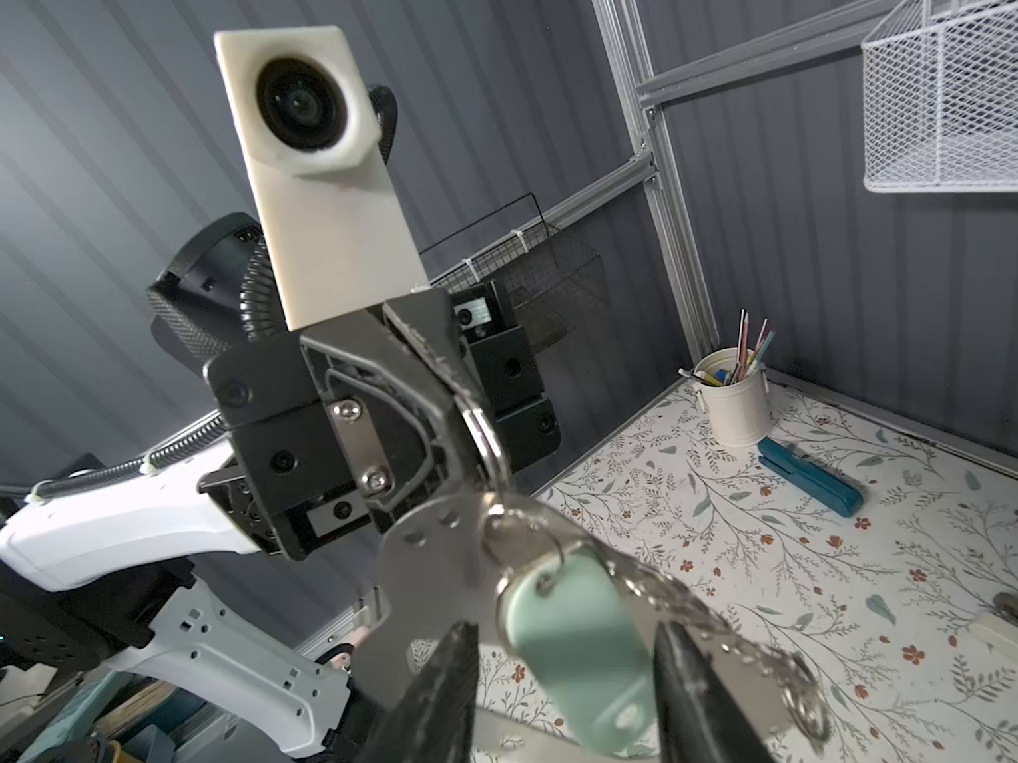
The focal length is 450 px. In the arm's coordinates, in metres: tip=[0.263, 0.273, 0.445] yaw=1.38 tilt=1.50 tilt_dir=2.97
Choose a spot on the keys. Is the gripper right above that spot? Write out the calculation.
Keys: at (572, 651)
Where the gripper would land: (562, 645)
Error right in the image ≈ 0.004 m
Error up in the image ≈ -0.006 m
Image right, in the arm's axes = (cos(yaw), sin(yaw)) = (cos(1.38), sin(1.38)) = (0.190, 0.982)
Image up, in the arm's axes = (-sin(yaw), cos(yaw)) = (-0.982, 0.190)
Move = error right × image right + error up × image up = 0.004 × (0.190, 0.982) + (-0.006) × (-0.982, 0.190) = (0.007, 0.003) m
Target = tip + move = (0.263, 0.273) + (0.007, 0.003) = (0.270, 0.276) m
Distance to move = √(0.007² + 0.003²) = 0.008 m
Lined up (within 0.02 m)? 0.008 < 0.02, so yes
